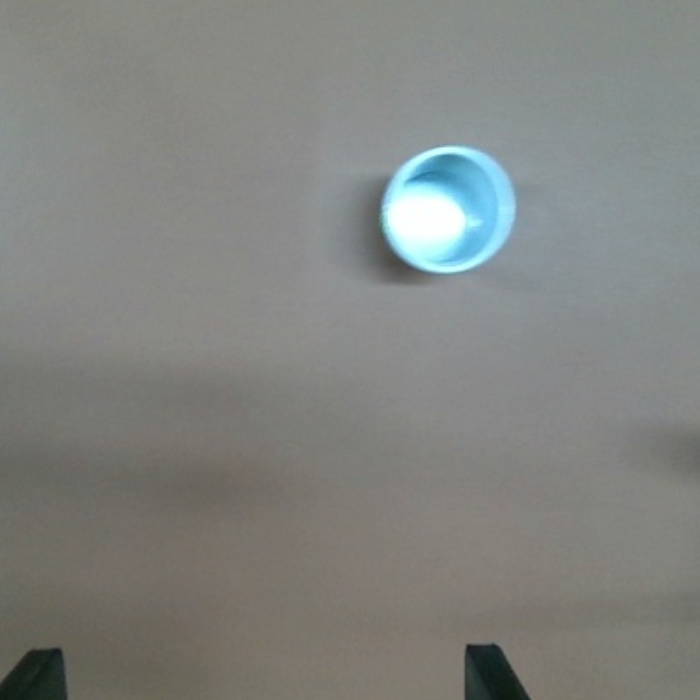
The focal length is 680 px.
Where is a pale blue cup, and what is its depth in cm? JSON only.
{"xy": [450, 207], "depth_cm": 57.2}
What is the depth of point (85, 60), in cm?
57.0
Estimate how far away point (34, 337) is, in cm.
61.9
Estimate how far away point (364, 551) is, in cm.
64.4
